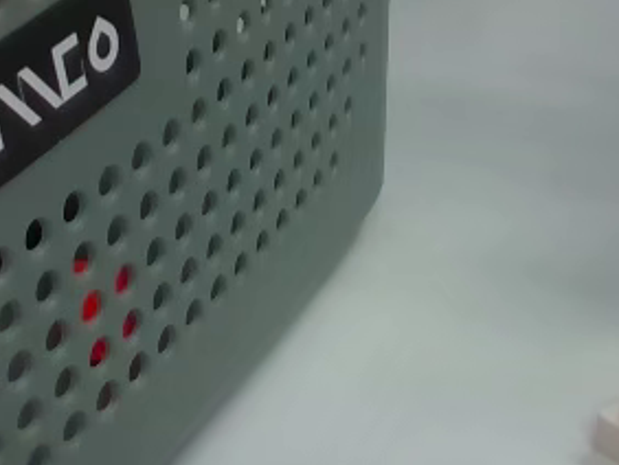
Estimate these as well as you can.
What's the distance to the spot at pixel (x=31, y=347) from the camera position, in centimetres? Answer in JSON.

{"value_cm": 22.5}

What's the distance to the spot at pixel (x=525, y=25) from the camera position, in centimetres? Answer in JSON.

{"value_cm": 49.0}

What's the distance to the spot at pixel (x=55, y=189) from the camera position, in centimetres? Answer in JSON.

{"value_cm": 22.2}

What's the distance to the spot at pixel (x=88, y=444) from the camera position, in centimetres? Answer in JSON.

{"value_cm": 24.7}

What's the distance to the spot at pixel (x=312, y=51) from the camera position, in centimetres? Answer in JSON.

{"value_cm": 30.4}

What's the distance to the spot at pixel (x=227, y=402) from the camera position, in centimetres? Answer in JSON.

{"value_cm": 30.9}

